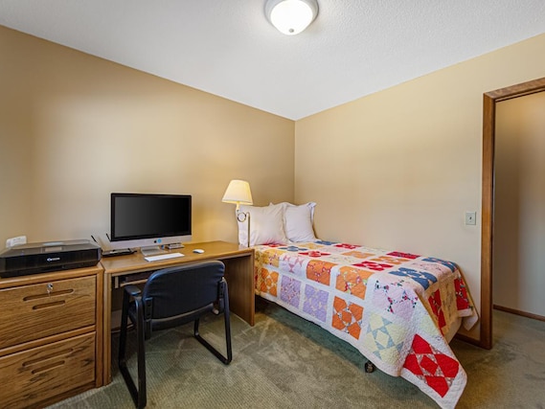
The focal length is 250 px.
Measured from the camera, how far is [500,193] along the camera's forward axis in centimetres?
262

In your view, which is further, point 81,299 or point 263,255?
point 263,255

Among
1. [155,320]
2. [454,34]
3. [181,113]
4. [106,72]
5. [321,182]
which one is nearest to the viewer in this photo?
[155,320]

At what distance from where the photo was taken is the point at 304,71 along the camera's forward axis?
2224 mm

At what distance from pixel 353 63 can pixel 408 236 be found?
1.63 m

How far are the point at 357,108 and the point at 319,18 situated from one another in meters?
1.37

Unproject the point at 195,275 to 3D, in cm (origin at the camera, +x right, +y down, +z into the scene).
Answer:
(-44, 41, 145)

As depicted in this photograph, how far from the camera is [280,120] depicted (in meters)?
3.34

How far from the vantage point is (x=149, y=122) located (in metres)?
2.26

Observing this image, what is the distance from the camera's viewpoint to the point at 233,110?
9.33 ft

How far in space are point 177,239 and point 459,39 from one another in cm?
261

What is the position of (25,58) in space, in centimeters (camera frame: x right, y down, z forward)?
(-172, -102, 176)

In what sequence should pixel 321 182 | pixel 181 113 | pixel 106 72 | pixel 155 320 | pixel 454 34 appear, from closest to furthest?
pixel 155 320
pixel 454 34
pixel 106 72
pixel 181 113
pixel 321 182

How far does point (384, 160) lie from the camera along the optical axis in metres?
2.55

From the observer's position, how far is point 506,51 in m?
1.84

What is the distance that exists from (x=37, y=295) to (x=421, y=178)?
9.39 feet

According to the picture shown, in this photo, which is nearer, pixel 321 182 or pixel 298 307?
pixel 298 307

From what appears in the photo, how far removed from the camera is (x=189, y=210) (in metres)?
2.20

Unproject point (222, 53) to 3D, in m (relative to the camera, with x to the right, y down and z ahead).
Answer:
(-0.39, -1.18, 1.95)

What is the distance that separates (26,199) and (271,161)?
91.4 inches

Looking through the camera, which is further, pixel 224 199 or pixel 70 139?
pixel 224 199

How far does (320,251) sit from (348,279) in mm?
671

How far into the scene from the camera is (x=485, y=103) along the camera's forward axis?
75.9 inches
